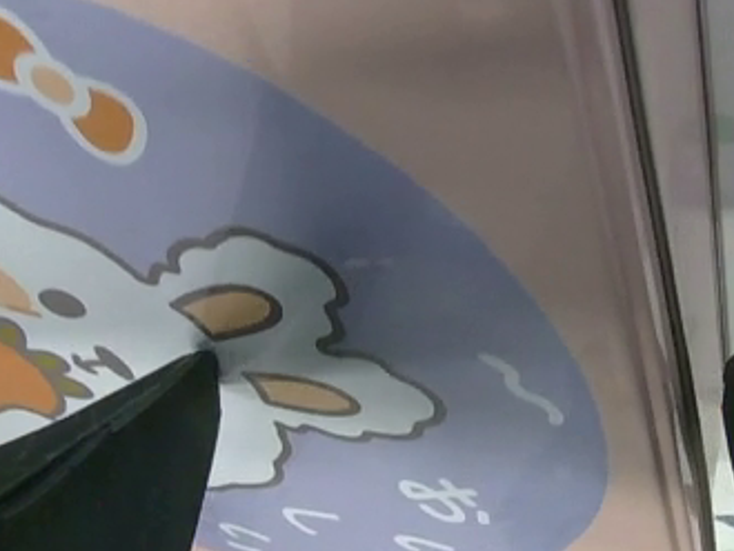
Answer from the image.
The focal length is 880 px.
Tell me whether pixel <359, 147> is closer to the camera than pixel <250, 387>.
yes
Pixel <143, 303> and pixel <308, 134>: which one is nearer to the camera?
pixel <308, 134>
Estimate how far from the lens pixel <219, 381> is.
approximately 15.6cm
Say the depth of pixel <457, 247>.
approximately 10.7cm
